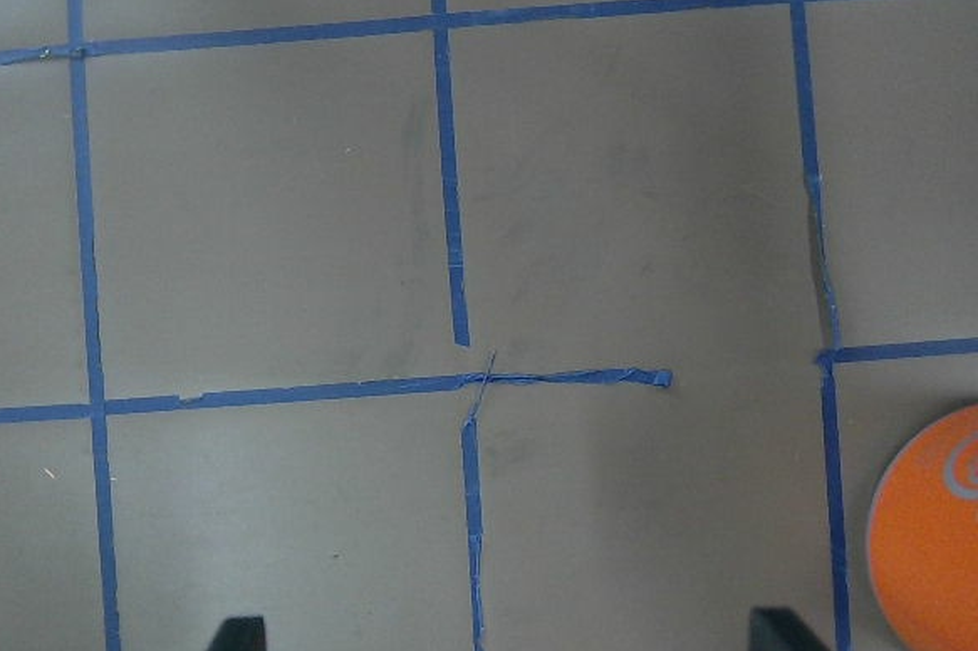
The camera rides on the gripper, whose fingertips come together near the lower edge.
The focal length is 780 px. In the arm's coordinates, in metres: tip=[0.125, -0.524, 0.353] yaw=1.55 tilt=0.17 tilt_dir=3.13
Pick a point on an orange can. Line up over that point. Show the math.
Orange can: at (923, 514)
Going straight down, the gripper lands at: (469, 470)
Gap right in the picture ≈ 0.265 m
Gap up in the picture ≈ -0.026 m
Picture right, in the arm's axes = (cos(yaw), sin(yaw)) = (cos(1.55), sin(1.55)) = (0.021, 1.000)
Picture up, in the arm's axes = (-sin(yaw), cos(yaw)) = (-1.000, 0.021)
Move = gap right × picture right + gap up × picture up = 0.265 × (0.021, 1.000) + (-0.026) × (-1.000, 0.021) = (0.032, 0.264) m
Target = tip + move = (0.125, -0.524) + (0.032, 0.264) = (0.157, -0.260) m
Length of the move = √(0.032² + 0.264²) = 0.266 m
Already lined up (within 0.02 m)? 0.266 ≥ 0.02, so no
